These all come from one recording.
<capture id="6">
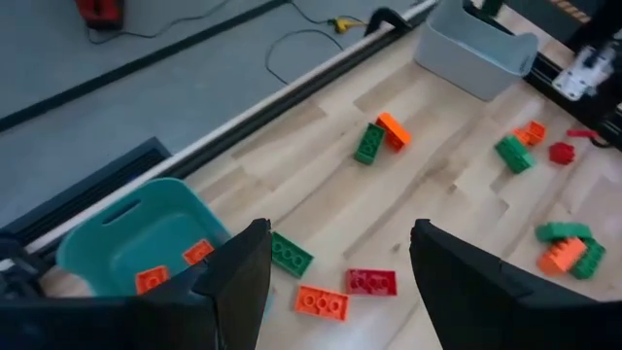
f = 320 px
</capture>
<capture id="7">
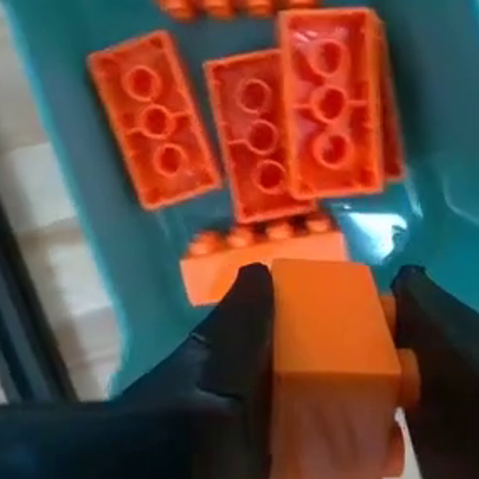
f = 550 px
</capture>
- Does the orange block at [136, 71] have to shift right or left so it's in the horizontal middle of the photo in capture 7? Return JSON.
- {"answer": "right"}
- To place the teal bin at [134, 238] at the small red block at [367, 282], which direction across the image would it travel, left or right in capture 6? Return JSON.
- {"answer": "right"}
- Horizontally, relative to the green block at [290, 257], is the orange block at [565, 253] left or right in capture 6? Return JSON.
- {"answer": "right"}
